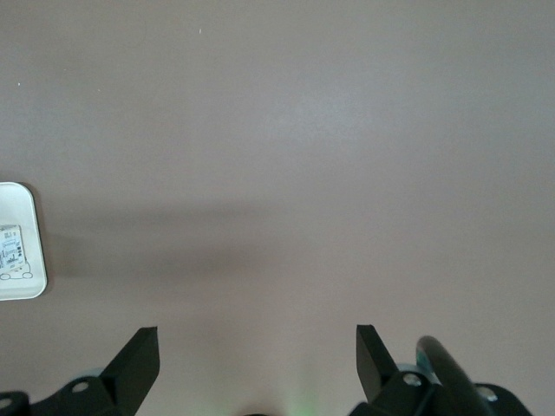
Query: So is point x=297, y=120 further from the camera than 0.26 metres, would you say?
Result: yes
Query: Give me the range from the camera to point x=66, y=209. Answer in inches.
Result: It's roughly 24.2 inches from the lens.
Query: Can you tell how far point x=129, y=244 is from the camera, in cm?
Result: 63.1 centimetres, roughly.
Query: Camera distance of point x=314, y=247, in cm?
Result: Close to 64.5 centimetres.
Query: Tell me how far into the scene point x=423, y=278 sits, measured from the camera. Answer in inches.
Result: Roughly 26.1 inches.
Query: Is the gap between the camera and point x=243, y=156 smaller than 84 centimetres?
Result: yes
